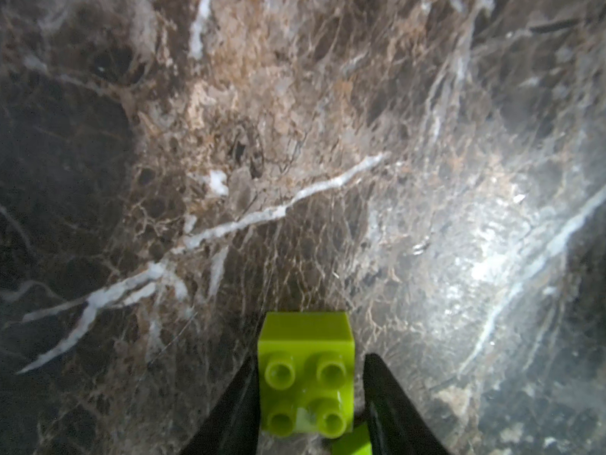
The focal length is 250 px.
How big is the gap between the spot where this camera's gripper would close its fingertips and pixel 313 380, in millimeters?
16

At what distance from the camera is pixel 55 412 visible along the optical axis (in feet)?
0.372

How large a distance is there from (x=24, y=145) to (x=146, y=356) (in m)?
0.087

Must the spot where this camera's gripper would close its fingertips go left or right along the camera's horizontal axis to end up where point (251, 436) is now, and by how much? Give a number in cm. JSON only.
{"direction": "left", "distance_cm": 1.9}

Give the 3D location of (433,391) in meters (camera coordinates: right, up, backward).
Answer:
(0.054, -0.063, -0.105)

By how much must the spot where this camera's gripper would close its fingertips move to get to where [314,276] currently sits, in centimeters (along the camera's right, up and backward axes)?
(0.2, 3.1, -0.2)

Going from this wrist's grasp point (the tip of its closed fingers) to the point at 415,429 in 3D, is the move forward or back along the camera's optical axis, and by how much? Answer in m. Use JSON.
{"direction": "back", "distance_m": 0.035}

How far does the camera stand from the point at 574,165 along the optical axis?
0.088 meters

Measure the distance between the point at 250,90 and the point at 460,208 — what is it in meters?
0.086

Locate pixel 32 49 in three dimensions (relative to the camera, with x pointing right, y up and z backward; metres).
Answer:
(-0.095, 0.058, -0.090)

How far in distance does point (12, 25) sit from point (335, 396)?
15.9 centimetres

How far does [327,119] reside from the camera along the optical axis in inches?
3.52

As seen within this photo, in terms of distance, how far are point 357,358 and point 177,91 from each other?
116 mm

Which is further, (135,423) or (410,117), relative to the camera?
(135,423)

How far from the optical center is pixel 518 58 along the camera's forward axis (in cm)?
8.4

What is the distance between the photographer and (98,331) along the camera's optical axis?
0.349ft

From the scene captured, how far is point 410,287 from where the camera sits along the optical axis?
0.098m

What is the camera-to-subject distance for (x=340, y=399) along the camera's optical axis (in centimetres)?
8.1

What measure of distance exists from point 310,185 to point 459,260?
0.205 ft

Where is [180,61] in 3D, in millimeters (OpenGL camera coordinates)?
(-42, 54, -88)

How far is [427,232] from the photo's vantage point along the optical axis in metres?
0.094

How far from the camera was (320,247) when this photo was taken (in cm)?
9.7

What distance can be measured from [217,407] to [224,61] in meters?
0.101
